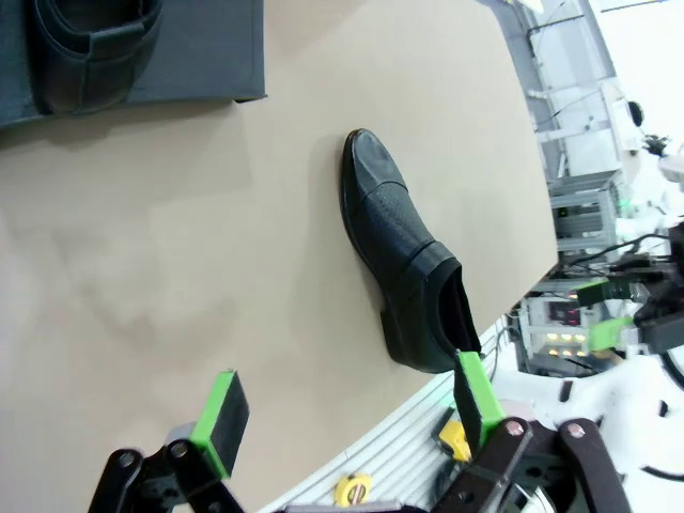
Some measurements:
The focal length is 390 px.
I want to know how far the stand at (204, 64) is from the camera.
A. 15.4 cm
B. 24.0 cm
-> B
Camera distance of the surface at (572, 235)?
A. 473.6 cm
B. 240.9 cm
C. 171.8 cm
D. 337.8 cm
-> B
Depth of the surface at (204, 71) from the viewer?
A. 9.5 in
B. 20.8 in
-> A
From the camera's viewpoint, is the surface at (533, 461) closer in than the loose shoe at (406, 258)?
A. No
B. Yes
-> B
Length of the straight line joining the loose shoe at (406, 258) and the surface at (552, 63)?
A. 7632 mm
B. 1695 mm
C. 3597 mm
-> C
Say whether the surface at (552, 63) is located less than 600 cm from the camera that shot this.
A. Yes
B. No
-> A
